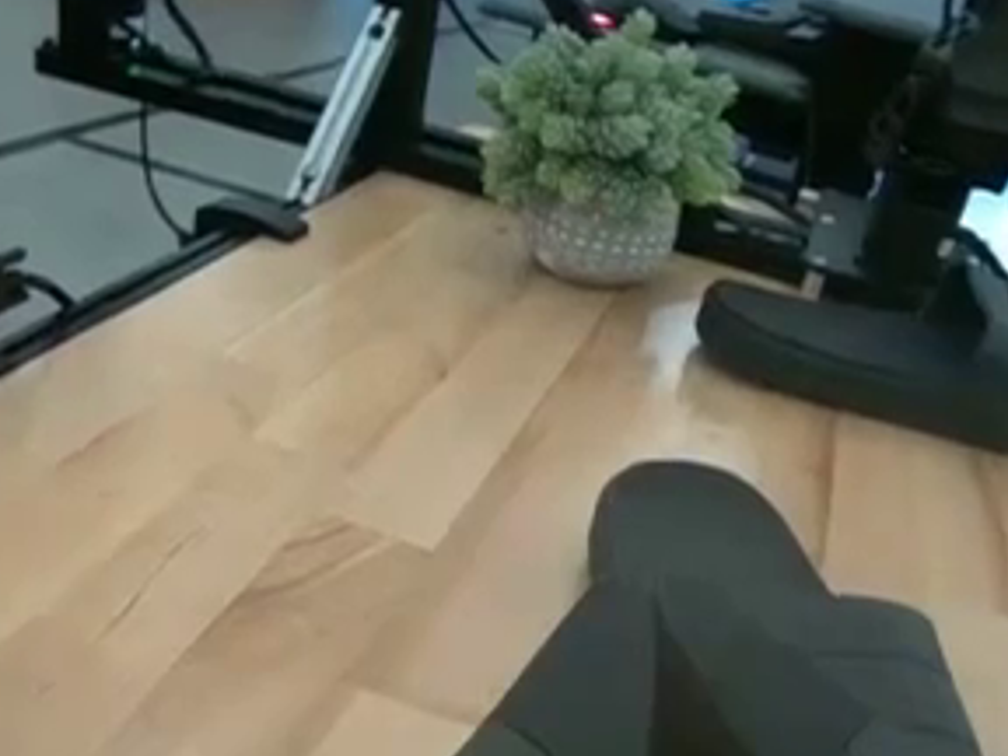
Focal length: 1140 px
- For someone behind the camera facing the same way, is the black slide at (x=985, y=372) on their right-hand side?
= yes
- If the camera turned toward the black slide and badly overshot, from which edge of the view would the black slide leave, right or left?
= left
